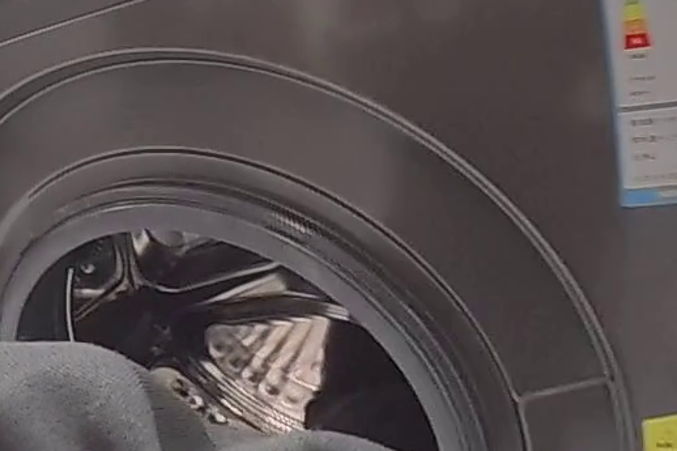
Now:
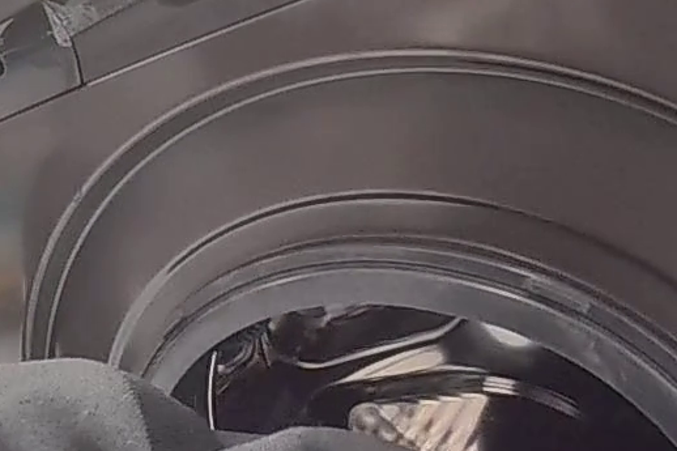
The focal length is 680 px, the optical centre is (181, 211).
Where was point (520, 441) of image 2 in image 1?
[349, 357]
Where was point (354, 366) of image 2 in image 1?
[210, 292]
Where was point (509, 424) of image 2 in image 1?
[342, 347]
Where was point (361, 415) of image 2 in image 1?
[217, 335]
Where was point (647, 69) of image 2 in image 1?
[350, 74]
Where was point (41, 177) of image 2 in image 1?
out of view
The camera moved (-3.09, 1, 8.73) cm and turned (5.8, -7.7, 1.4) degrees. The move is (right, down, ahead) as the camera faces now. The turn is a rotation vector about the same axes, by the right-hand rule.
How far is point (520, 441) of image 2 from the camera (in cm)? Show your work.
In image 1: (349, 357)
Lens distortion: too large to triangulate
Depth by eye ≈ 52.1 cm
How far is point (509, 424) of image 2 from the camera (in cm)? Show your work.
In image 1: (342, 347)
Lens distortion: too large to triangulate
Depth by eye ≈ 52.8 cm
